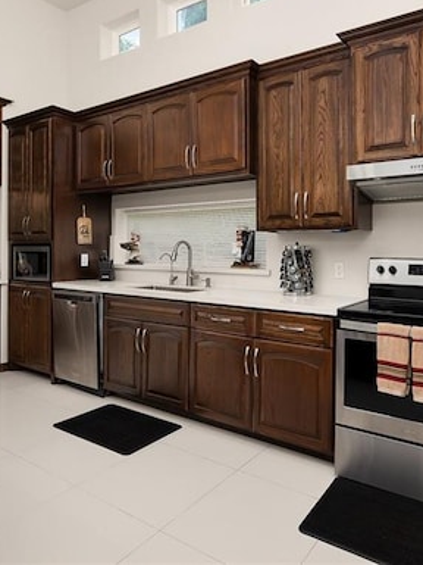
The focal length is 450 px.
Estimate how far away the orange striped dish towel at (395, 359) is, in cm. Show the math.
Edges: (393, 323), (393, 396)
Real span ≈ 35.9 cm
Span in pixels = 396 - 323 = 73 px
Depth = focal length * real span / span in pixels = 450 * 35.9 / 73 = 221.3 cm
